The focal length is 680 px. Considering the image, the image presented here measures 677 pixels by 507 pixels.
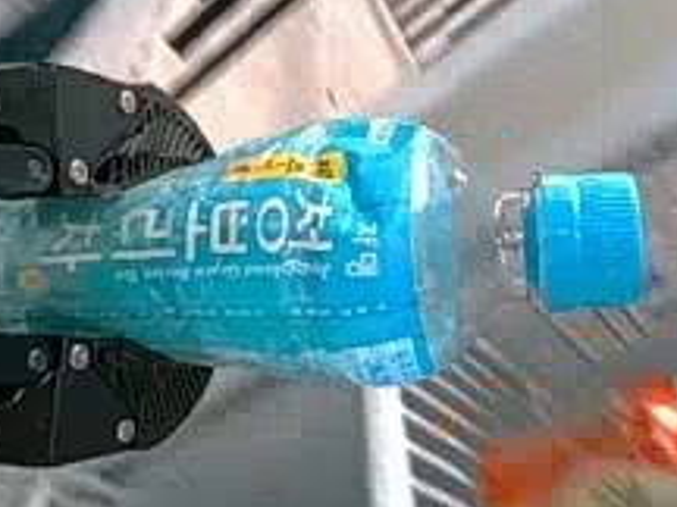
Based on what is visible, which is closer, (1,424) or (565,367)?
(1,424)

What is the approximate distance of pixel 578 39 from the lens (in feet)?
0.93

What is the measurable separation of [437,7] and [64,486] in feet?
11.48

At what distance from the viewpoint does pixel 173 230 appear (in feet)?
0.45

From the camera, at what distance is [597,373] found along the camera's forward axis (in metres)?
0.45

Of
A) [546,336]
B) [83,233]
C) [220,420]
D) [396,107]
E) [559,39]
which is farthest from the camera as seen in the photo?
[220,420]

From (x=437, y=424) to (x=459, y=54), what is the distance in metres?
0.17

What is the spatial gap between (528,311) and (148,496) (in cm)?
31.2

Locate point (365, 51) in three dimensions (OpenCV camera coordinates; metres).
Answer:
(0.113, -0.801, 2.707)

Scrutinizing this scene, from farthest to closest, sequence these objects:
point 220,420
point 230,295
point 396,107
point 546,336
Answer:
point 220,420
point 546,336
point 396,107
point 230,295

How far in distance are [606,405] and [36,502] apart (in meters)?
0.36

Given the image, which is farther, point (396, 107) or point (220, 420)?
point (220, 420)

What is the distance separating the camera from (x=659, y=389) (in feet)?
0.89

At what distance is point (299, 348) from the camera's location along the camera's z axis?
127 mm

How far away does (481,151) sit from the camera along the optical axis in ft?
1.06

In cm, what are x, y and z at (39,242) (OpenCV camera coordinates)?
(-6.5, -0.2, 15.9)

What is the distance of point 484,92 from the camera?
301 mm

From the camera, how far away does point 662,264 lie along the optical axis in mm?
378

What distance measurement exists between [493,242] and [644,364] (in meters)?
0.37

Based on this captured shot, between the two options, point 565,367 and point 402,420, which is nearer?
point 402,420

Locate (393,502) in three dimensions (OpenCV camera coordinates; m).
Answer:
(0.021, 0.093, 0.252)

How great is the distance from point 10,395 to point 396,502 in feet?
0.52

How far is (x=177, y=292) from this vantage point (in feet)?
0.45
